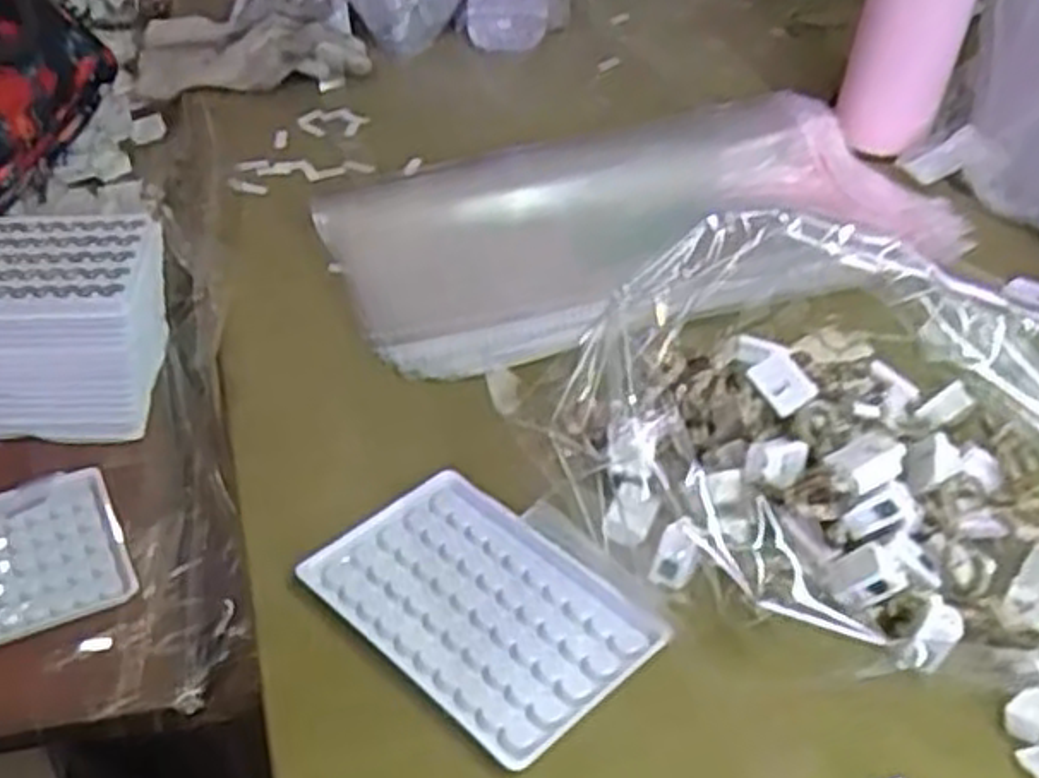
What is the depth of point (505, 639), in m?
0.455
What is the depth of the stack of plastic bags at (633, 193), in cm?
66.2
